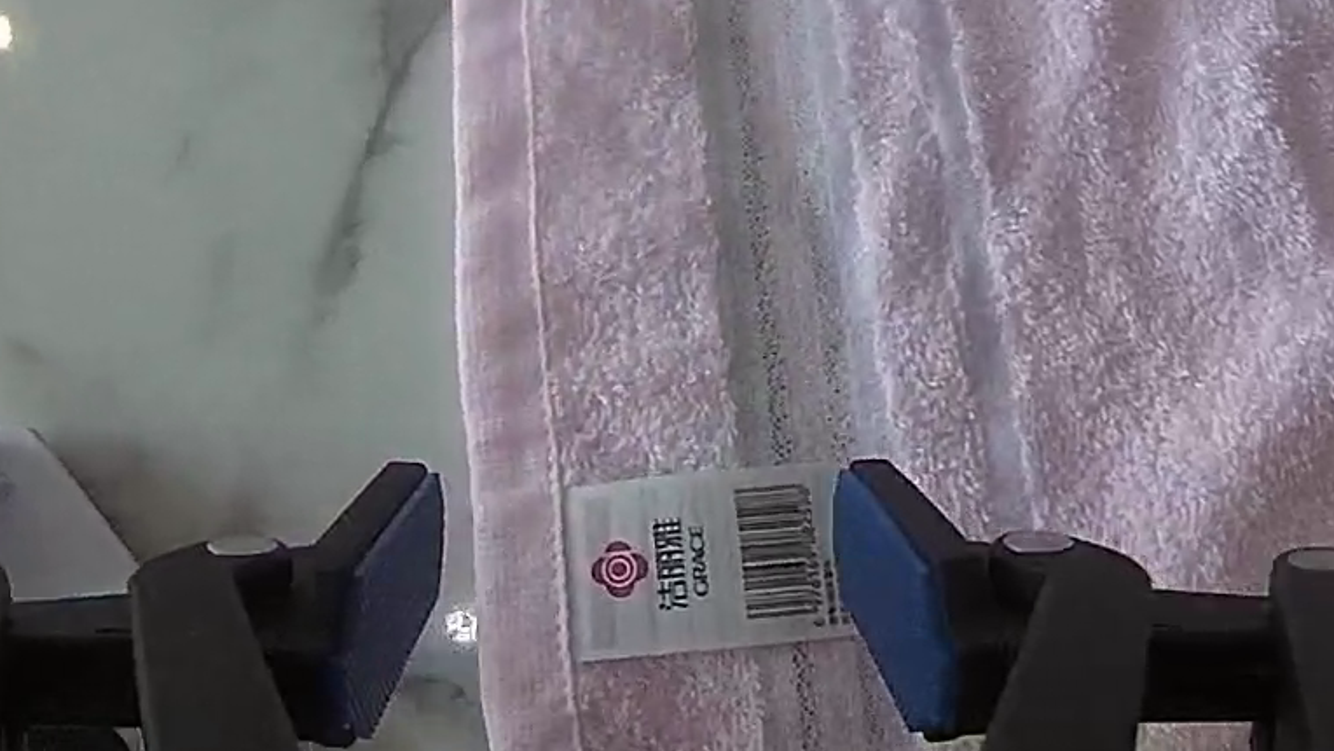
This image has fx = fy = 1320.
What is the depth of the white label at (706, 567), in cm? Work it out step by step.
Actual size ≈ 3.0 cm
Opposite edges: (699, 470), (713, 651)
Size in the image = √((713 − 699)² + (651 − 470)²) = 182 px
Depth = focal length × actual size ÷ size in the image = 1320 × 3.0 ÷ 182 = 21.8 cm
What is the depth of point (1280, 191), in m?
0.217
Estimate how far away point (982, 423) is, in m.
0.210
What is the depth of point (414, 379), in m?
0.225
